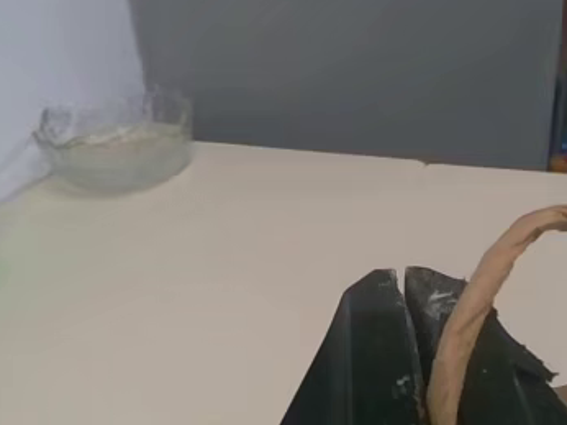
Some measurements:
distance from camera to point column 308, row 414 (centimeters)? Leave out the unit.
6.6
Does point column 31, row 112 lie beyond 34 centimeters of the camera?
yes
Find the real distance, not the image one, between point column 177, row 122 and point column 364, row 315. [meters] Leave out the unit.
0.722
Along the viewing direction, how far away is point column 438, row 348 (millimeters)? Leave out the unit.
68
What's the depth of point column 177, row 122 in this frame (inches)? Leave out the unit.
30.5
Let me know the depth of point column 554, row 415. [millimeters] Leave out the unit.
62
